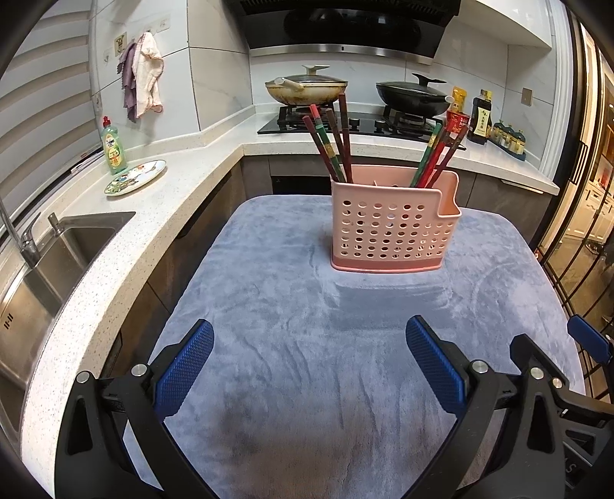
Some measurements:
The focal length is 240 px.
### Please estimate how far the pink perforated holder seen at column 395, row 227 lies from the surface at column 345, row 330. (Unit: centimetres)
The straight-line distance between the pink perforated holder seen at column 395, row 227 and the surface at column 345, row 330 is 14.6 centimetres.

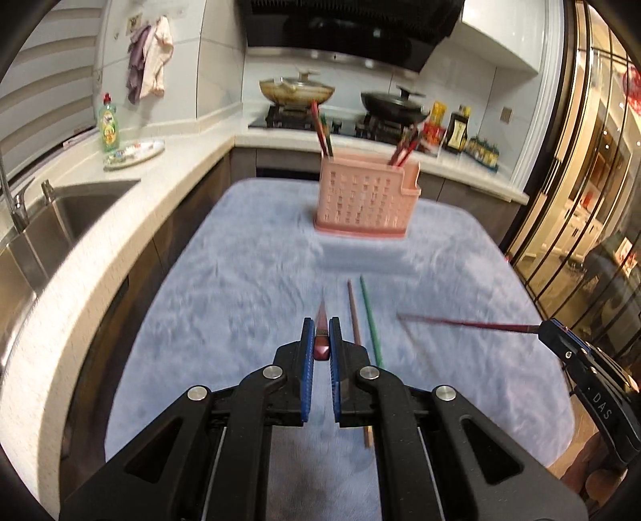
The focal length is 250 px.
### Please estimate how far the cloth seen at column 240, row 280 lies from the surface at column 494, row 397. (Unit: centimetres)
The straight-line distance between the cloth seen at column 240, row 280 and the surface at column 494, row 397 is 40.1 centimetres.

